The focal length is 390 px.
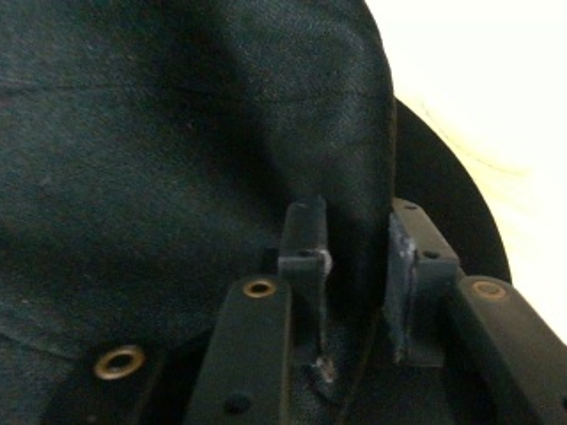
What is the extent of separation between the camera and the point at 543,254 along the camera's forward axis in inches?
10.52

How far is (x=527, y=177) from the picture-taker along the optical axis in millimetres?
267

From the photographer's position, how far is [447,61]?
28.4cm

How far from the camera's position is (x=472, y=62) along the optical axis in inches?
10.90

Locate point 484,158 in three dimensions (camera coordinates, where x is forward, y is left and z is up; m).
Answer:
(0.277, -0.151, 0.041)

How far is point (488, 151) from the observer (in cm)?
27.6

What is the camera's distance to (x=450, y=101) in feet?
0.933

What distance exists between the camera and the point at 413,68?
0.966 ft

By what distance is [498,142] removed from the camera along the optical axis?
0.273 m

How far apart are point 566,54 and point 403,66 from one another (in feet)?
0.368

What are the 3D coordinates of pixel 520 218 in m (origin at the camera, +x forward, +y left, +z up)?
(0.271, -0.175, -0.005)

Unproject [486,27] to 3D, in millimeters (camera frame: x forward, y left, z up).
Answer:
(272, -150, 137)

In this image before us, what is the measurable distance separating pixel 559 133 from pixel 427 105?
9.4cm

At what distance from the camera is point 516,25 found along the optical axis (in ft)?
0.865
